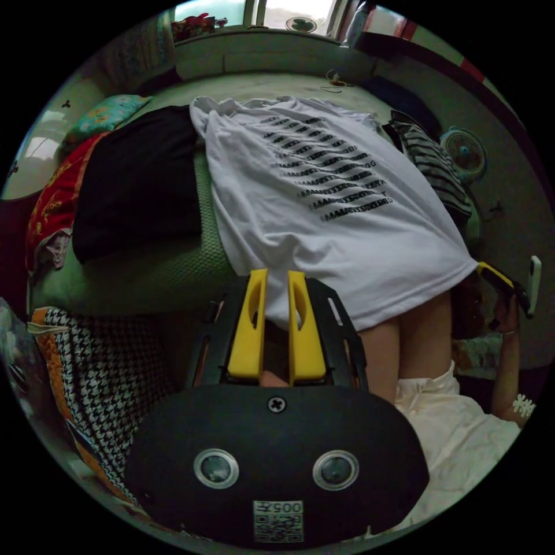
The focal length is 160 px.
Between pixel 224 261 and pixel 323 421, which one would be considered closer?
pixel 323 421

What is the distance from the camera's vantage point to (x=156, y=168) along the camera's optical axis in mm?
199

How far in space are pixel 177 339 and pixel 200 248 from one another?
0.538m

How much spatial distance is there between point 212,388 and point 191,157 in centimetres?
39.0

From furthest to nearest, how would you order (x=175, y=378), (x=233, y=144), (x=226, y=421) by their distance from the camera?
(x=175, y=378)
(x=233, y=144)
(x=226, y=421)

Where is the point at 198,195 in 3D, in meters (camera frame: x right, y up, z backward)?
(-0.154, 0.165, -0.263)

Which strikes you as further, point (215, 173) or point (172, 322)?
point (172, 322)

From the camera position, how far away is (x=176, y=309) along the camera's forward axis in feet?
1.006

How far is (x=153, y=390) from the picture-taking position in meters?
0.403

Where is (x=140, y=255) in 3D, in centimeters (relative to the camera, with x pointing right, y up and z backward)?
(-24.9, 4.6, -22.6)

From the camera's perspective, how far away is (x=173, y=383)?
0.533 m

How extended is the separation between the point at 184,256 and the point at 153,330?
526 mm

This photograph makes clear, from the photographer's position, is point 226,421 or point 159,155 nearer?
point 226,421

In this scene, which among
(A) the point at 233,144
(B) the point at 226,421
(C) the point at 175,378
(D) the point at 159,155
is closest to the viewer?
(B) the point at 226,421

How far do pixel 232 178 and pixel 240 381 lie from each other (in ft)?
1.067

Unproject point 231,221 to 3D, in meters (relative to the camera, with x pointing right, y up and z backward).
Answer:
(-0.079, 0.100, -0.252)

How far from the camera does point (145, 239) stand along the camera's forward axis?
0.214 meters

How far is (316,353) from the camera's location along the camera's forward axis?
0.070 m

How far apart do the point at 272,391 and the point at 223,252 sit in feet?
0.812

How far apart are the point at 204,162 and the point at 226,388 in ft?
1.304

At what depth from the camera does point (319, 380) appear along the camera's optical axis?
6.3 centimetres

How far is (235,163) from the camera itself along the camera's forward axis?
26.9 cm

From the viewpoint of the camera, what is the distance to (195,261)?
25.5 cm
